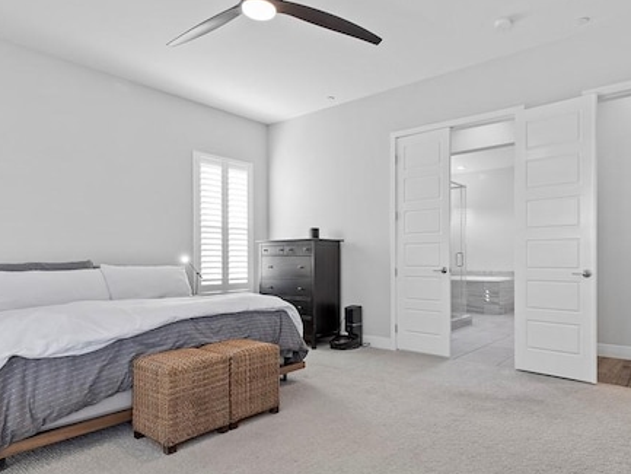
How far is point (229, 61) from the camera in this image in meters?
4.46

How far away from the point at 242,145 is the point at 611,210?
4.55 m

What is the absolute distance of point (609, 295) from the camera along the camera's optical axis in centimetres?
431

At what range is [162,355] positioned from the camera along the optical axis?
275 centimetres

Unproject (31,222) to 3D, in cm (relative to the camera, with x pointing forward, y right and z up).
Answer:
(428, -259, 12)

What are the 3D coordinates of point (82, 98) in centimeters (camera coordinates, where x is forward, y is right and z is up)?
(466, -230, 137)

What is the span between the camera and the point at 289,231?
613 centimetres

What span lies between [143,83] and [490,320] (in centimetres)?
617

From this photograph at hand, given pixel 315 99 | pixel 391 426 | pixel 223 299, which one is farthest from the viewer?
pixel 315 99

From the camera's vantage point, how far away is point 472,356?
4534 millimetres

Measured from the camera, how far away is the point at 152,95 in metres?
5.20

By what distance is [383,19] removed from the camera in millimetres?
3599

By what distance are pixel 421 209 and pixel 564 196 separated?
1.48 metres

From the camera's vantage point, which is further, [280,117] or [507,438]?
[280,117]

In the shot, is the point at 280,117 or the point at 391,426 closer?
the point at 391,426

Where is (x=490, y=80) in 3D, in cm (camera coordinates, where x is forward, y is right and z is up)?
(430, 175, 155)

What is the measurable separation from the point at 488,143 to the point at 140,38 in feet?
14.4

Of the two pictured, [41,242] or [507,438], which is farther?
[41,242]

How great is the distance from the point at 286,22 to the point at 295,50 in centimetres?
46

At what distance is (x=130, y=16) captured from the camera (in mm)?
3699

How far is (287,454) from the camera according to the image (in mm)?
2374

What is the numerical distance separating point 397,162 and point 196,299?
2741 millimetres

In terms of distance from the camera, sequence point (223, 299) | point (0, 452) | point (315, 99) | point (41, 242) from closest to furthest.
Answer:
1. point (0, 452)
2. point (223, 299)
3. point (41, 242)
4. point (315, 99)
